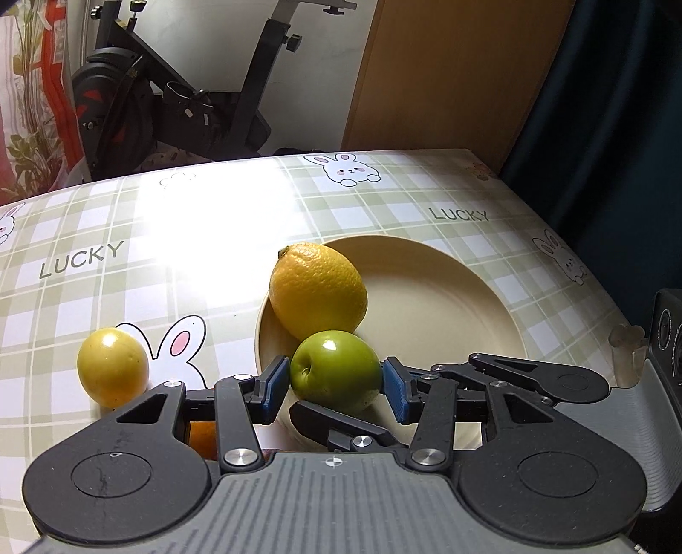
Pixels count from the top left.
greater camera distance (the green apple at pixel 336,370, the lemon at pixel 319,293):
The lemon
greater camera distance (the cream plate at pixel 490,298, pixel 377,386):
The cream plate at pixel 490,298
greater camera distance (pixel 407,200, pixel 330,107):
Pixel 330,107
